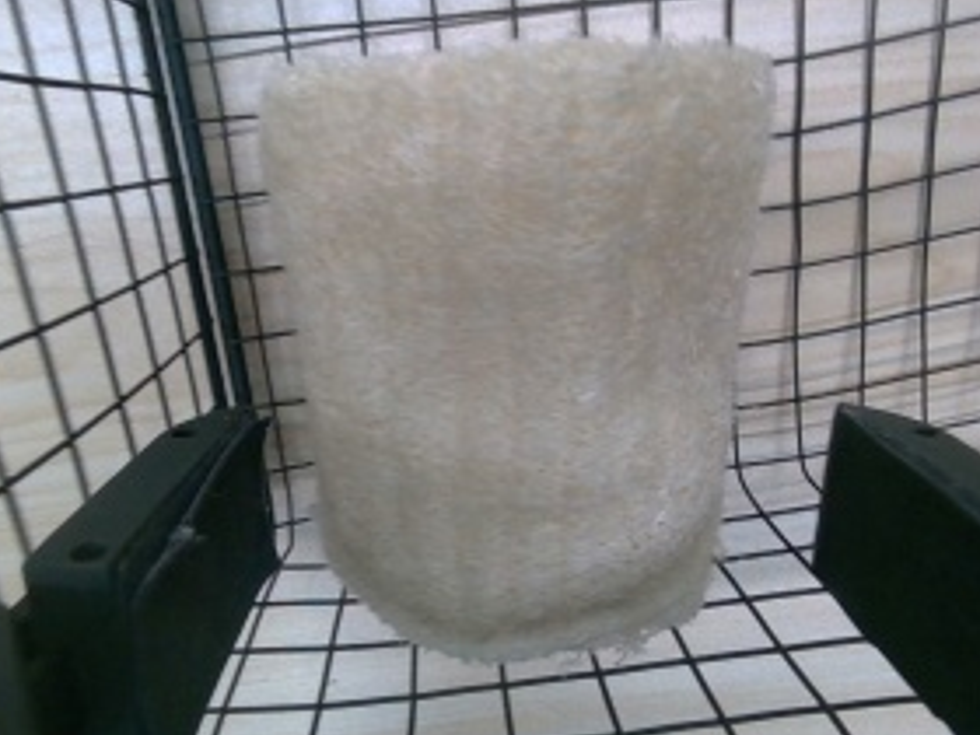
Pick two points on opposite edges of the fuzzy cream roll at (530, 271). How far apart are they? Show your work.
Actual size ≈ 7.2 cm
Endpoints: (511, 47), (563, 650)
Apparent size = √((563 − 511)² + (650 − 47)²) = 605 px
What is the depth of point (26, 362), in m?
0.147
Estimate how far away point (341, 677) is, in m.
0.172
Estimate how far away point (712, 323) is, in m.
0.092
